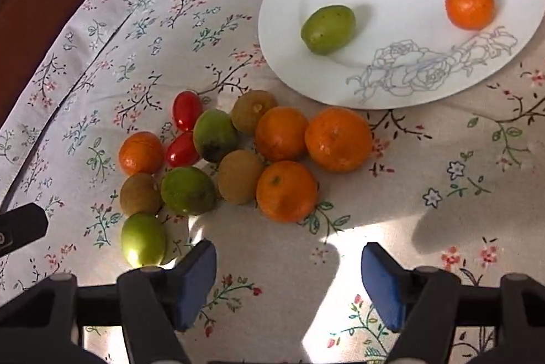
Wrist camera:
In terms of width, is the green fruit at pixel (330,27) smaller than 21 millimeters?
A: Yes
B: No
B
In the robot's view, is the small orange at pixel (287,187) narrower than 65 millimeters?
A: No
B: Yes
B
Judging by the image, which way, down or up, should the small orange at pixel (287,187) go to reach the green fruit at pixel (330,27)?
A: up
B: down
A
